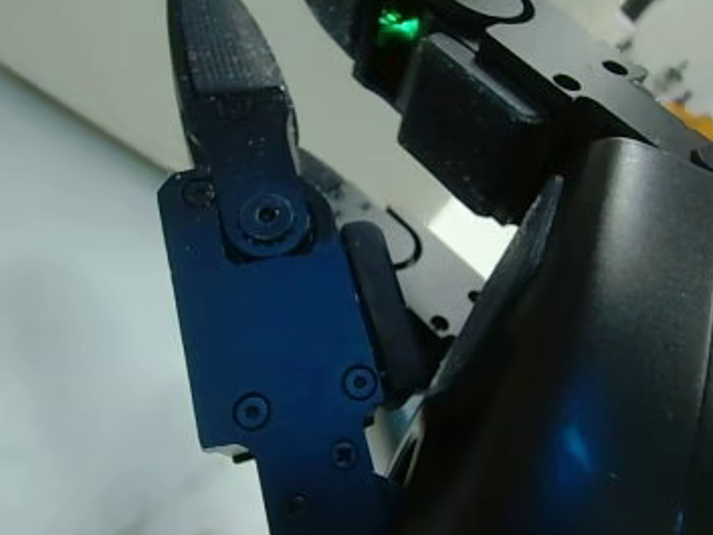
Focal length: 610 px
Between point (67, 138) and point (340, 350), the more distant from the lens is point (67, 138).
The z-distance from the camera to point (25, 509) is 15 centimeters.
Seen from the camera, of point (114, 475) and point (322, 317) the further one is point (114, 475).
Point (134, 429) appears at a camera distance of 18 centimeters.
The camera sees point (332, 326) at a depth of 8 centimeters.
